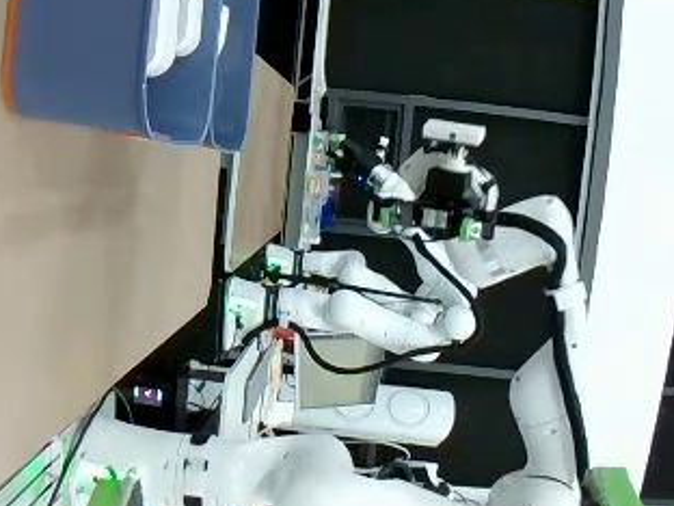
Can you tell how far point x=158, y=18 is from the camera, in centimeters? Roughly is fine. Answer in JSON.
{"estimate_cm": 49}
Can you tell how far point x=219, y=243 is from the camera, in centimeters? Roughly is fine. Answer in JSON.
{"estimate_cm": 187}
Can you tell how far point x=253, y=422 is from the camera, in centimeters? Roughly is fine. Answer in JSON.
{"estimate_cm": 240}
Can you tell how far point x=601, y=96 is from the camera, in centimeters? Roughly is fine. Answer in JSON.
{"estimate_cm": 410}
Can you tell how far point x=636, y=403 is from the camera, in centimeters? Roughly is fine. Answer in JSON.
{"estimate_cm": 417}
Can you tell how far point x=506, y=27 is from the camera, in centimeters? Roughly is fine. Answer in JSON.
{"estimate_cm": 416}
